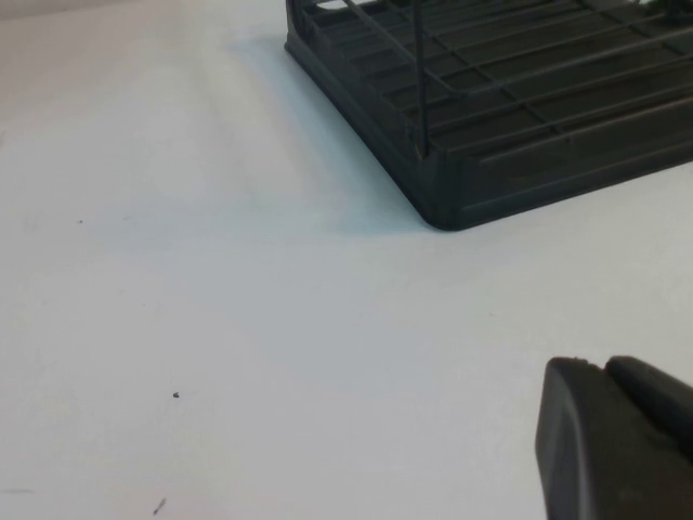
Query: From the viewpoint of this shot, is the point at [291, 338] under 10cm away? Reply YES or NO.
Result: NO
Query: From the viewpoint of this shot, is the point at [466, 307] under 70cm away? Reply YES or NO.
Result: YES
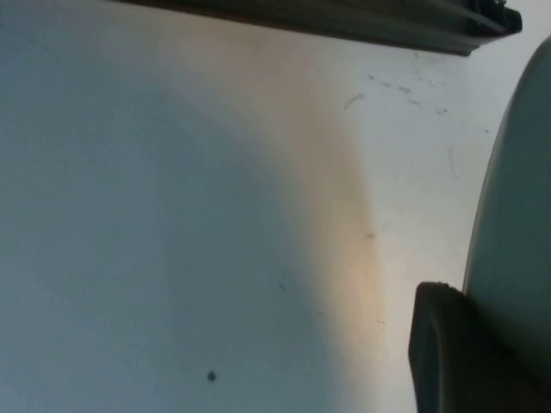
Query: From the viewpoint of this shot, is the point at [538, 396] under 10cm away? Reply YES or NO.
Result: YES
Query: From the viewpoint of this shot, is the point at [443, 290] under 20cm away? Reply YES or NO.
Result: YES
